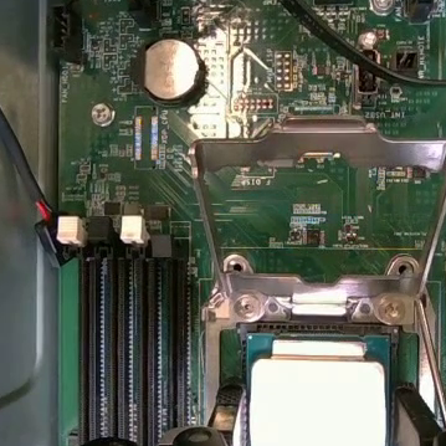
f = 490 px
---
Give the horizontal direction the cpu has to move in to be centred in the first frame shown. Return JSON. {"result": "left"}
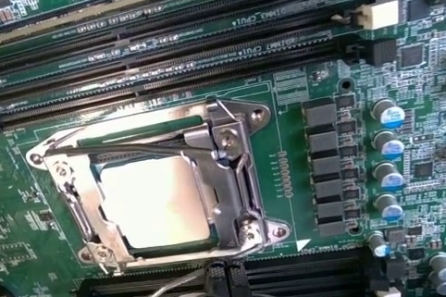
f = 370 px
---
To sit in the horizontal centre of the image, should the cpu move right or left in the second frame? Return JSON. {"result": "right"}
